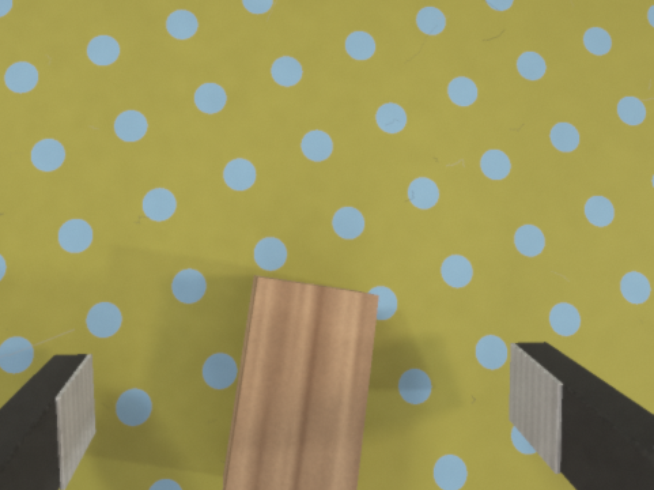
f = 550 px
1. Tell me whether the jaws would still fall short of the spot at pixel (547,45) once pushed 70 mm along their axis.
No
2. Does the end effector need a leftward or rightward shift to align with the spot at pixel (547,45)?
The answer is right.
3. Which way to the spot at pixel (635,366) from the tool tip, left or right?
Right, no doubt.
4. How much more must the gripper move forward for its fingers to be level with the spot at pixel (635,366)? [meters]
Roughly 0.017 m ahead of the tips.
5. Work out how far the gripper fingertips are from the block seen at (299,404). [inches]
I estimate 0.4 in.
